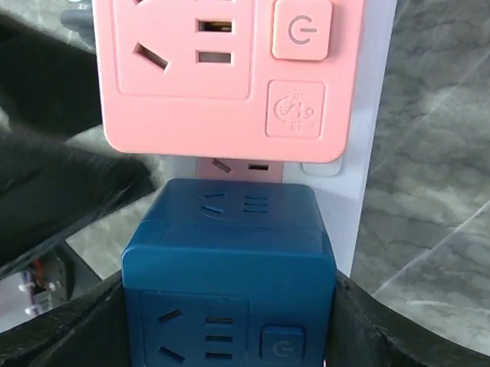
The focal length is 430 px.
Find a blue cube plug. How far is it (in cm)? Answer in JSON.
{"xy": [229, 264], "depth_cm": 11.2}
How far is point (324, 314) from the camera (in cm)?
11.6
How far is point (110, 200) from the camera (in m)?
0.137
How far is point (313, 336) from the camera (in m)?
0.119
